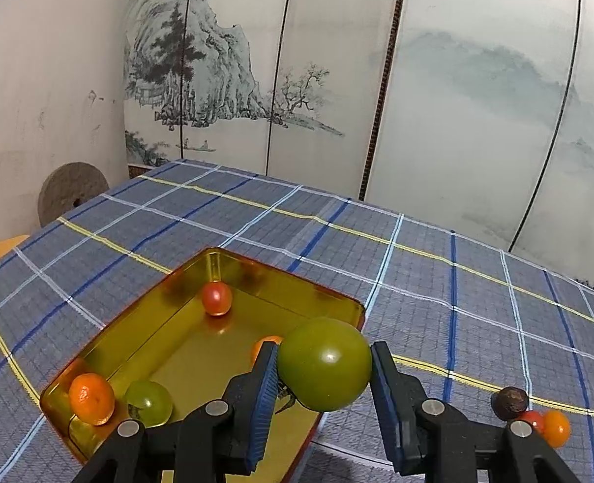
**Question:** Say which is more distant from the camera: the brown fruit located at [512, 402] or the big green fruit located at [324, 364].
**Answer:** the brown fruit

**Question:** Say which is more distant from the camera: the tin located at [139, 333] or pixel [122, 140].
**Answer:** pixel [122, 140]

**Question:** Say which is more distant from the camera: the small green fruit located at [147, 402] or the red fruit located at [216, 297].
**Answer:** the red fruit

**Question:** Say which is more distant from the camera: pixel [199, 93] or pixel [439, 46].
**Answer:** pixel [199, 93]

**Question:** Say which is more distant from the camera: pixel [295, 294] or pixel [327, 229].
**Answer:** pixel [327, 229]

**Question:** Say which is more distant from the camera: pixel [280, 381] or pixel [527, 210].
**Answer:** pixel [527, 210]

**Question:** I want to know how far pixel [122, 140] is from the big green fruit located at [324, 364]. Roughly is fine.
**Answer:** 76in

